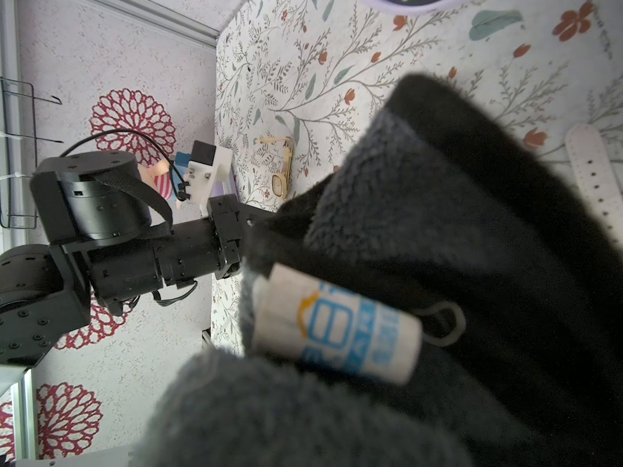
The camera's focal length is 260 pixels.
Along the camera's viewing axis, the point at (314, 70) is 335 mm out.
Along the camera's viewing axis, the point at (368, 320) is 60 mm out.
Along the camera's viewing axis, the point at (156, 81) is 586 mm out.
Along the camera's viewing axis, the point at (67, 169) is 163 mm out.
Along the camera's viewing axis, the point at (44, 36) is 457 mm out.
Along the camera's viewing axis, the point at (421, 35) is 228 mm out.
